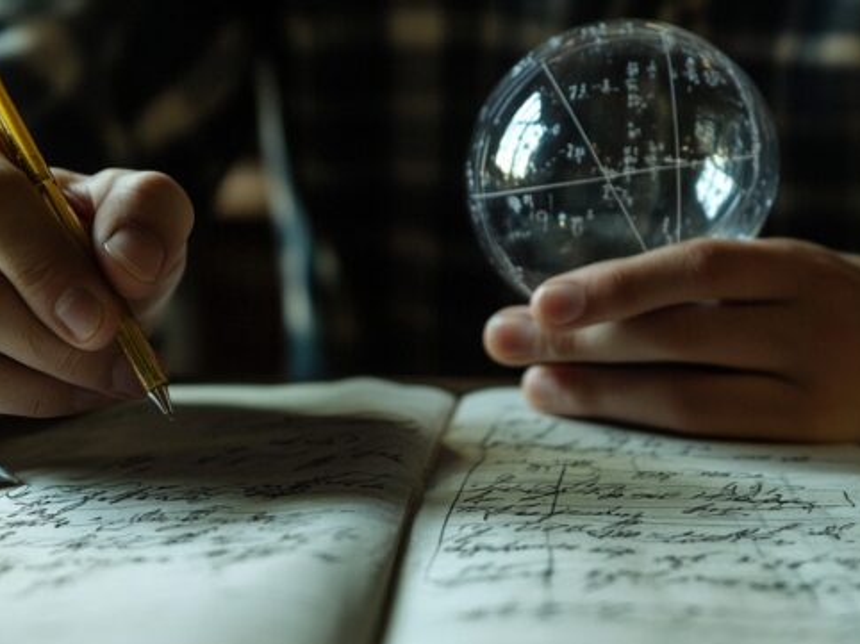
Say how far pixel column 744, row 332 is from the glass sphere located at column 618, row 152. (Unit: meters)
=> approx. 0.071 meters
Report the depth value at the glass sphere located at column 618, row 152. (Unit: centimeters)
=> approx. 48.0 centimeters
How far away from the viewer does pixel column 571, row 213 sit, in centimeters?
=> approx. 48.8 centimeters
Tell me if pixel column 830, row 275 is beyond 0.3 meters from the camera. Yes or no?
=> yes
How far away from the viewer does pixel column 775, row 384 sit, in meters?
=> approx. 0.507 meters
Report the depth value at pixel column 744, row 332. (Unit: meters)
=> approx. 0.507 meters
